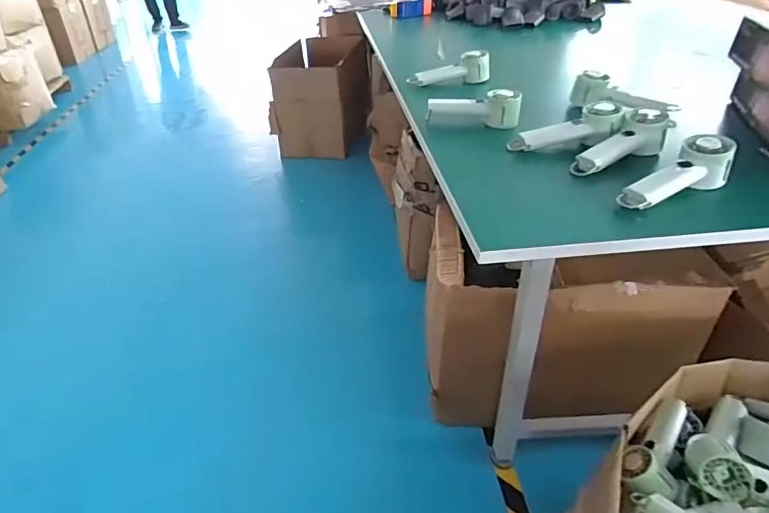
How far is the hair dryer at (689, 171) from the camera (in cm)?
74.3
